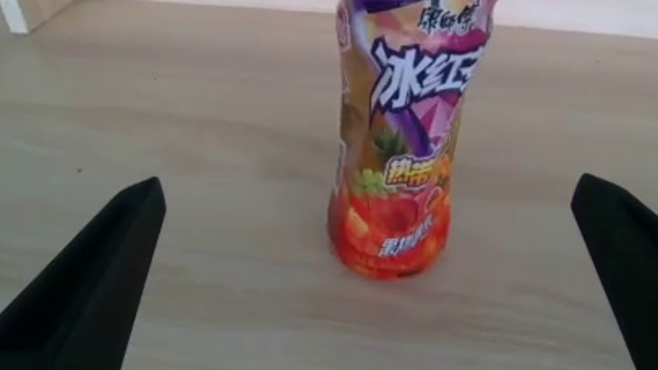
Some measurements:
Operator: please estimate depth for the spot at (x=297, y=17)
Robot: 20.3 inches
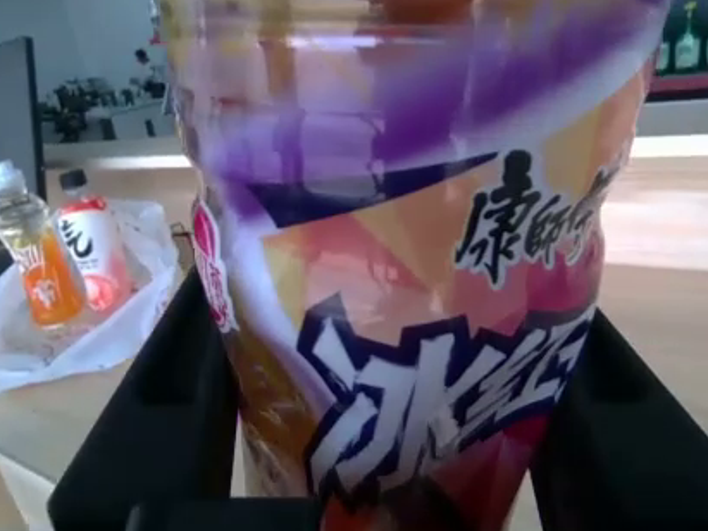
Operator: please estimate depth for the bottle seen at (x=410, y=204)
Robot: 2.5 inches
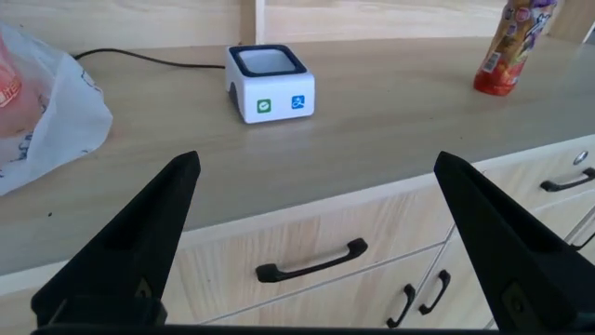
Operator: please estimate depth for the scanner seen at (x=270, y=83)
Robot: 14.1 inches
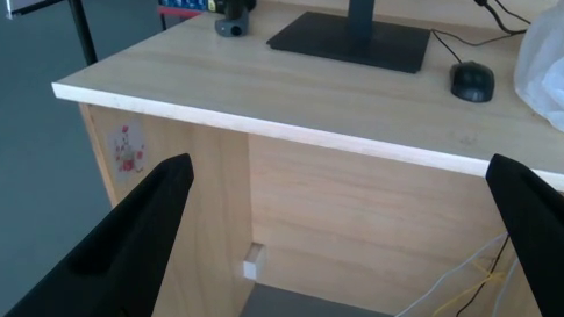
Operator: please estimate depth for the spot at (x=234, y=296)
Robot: 43.7 inches
